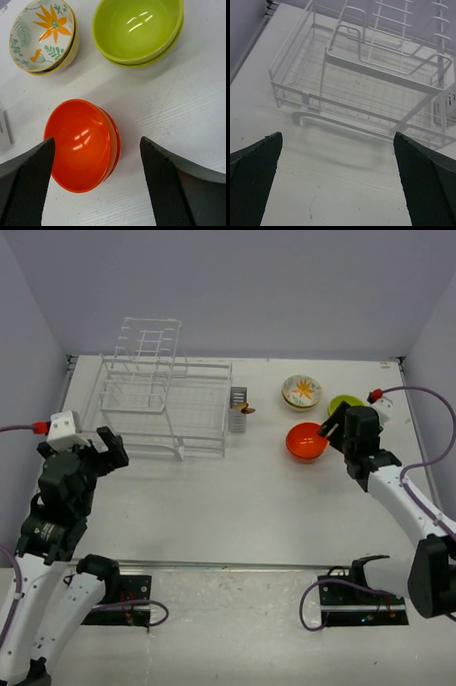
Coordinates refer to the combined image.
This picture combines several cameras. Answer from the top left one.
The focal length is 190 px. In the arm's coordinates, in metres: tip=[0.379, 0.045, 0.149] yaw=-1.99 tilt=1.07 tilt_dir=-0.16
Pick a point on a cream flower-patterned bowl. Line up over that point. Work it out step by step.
Cream flower-patterned bowl: at (43, 35)
Where the gripper would land: (137, 139)
Gap right in the image ~ -0.154 m
Gap up in the image ~ 0.183 m
Image right, in the arm's axes = (cos(yaw), sin(yaw)) = (cos(-1.99), sin(-1.99)) = (-0.407, -0.913)
Image up, in the arm's axes = (-sin(yaw), cos(yaw)) = (0.913, -0.407)
Move = gap right * image right + gap up * image up = -0.154 * (-0.407, -0.913) + 0.183 * (0.913, -0.407) = (0.230, 0.066) m
New position = tip + move = (0.379, 0.045) + (0.230, 0.066) = (0.609, 0.111) m
Distance to move = sqrt(0.230**2 + 0.066**2) = 0.239 m
Lined up to begin with (within 0.02 m)? 0.239 >= 0.02, so no
